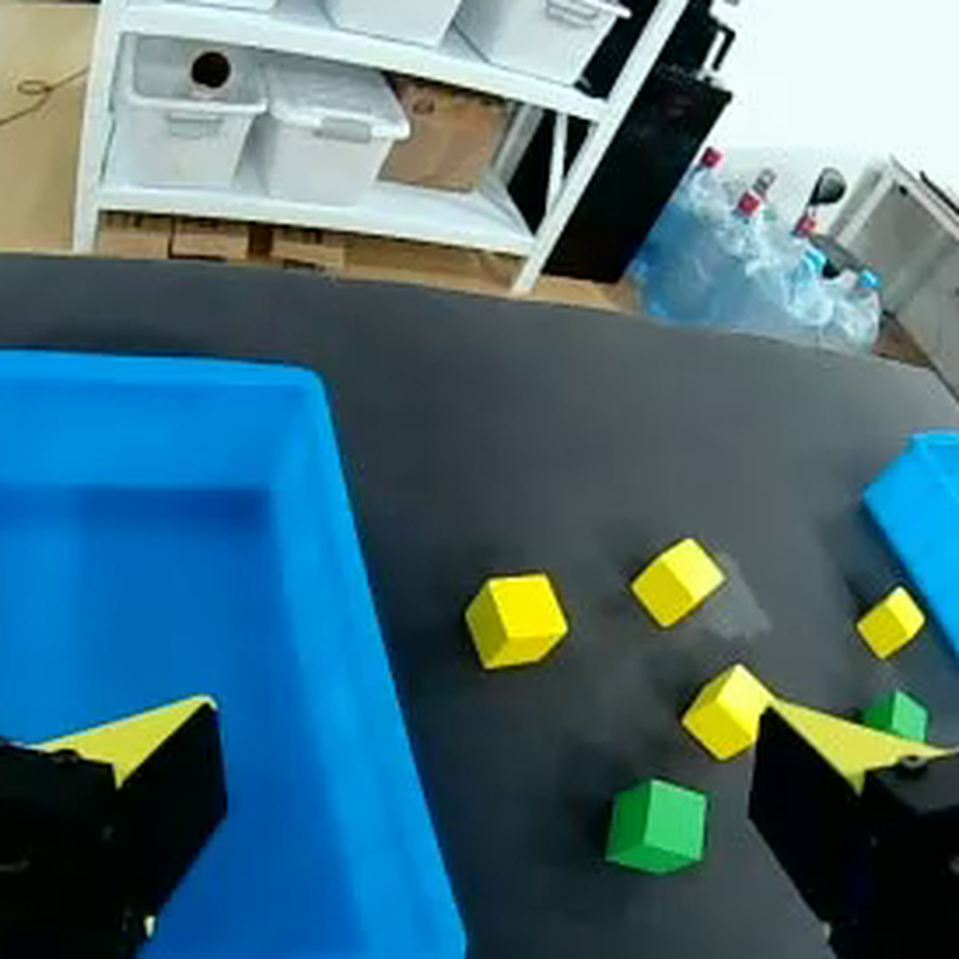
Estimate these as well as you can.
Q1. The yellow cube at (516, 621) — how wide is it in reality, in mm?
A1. I'd put it at 40 millimeters.

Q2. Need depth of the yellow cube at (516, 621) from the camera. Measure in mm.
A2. 306 millimeters.

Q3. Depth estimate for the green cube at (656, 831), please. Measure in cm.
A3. The camera is 25.9 centimeters from the green cube at (656, 831).

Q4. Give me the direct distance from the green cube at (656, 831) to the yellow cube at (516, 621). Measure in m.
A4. The distance is about 0.107 meters.

